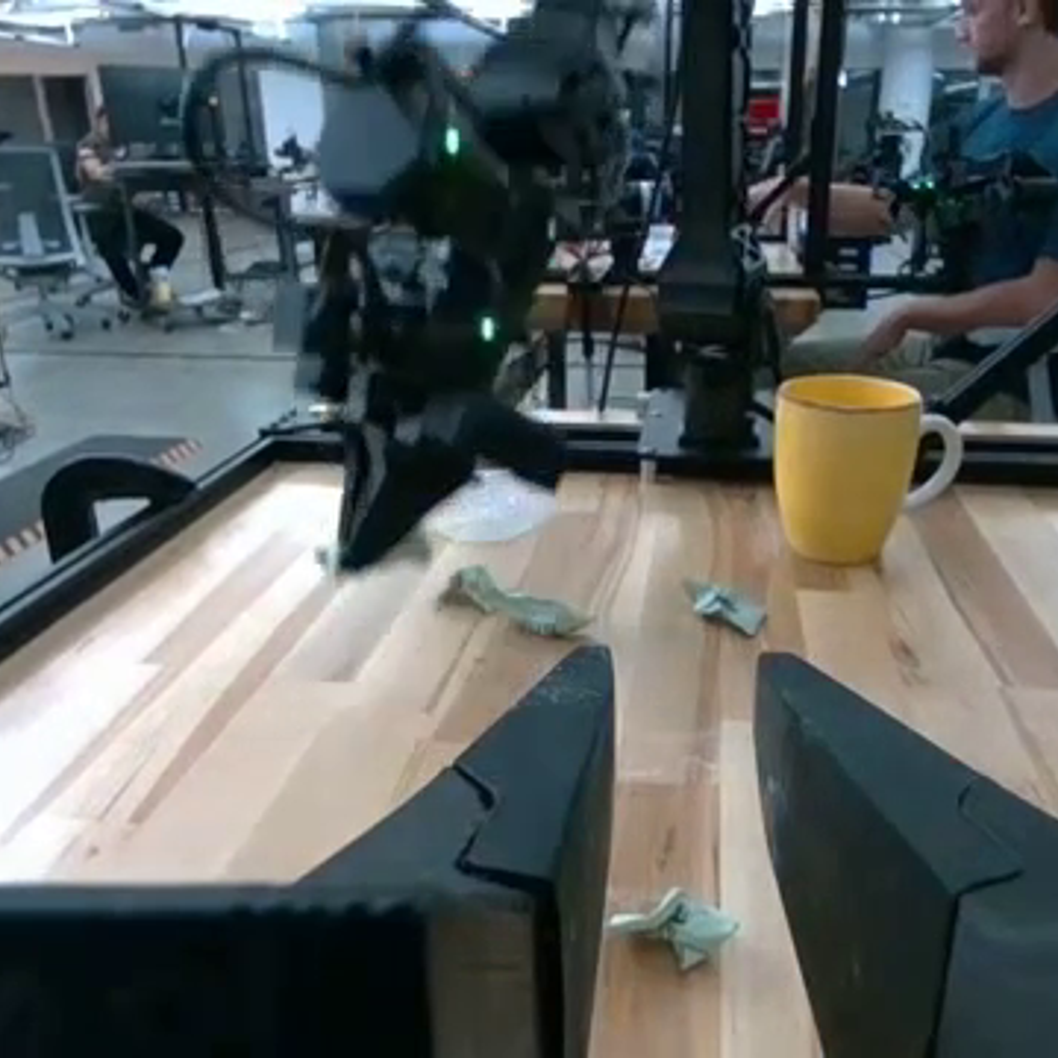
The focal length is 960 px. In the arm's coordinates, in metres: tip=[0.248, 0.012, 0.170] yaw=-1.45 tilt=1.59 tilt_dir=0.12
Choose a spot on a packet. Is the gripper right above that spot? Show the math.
Packet: at (668, 927)
Where the gripper would land: below the picture
Error right in the picture ≈ 0.007 m
Error up in the picture ≈ 0.158 m
Picture right, in the arm's axes = (cos(yaw), sin(yaw)) = (cos(-1.45), sin(-1.45)) = (0.121, -0.993)
Picture up, in the arm's axes = (-sin(yaw), cos(yaw)) = (0.993, 0.121)
Move = error right × picture right + error up × picture up = 0.007 × (0.121, -0.993) + 0.158 × (0.993, 0.121) = (0.158, 0.012) m
New position = tip + move = (0.248, 0.012) + (0.158, 0.012) = (0.406, 0.024) m
Length of the move = √(0.158² + 0.012²) = 0.158 m
Lined up (within 0.02 m)? 0.158 ≥ 0.02, so no
